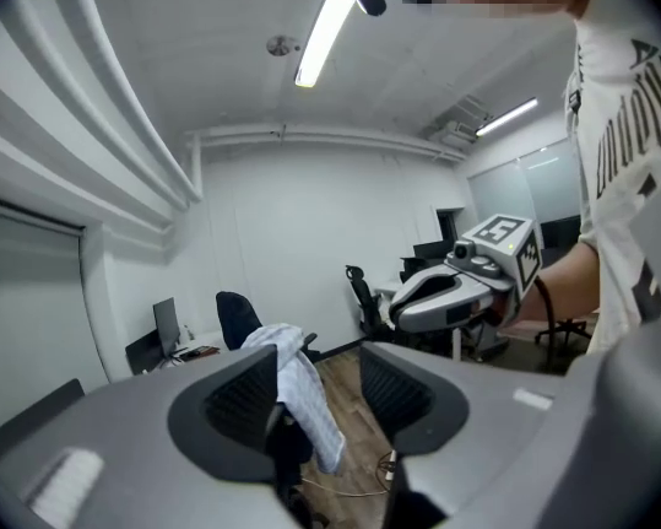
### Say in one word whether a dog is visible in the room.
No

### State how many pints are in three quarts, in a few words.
Six pints

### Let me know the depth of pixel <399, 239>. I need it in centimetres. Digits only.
270

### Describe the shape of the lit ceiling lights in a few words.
Long, narrow rectangular strips

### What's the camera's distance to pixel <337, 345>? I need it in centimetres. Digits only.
228

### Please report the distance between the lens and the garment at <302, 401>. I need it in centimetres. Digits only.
18

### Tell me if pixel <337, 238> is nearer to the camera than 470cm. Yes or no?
Yes.

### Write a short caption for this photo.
Person holding a handheld gripper in an office

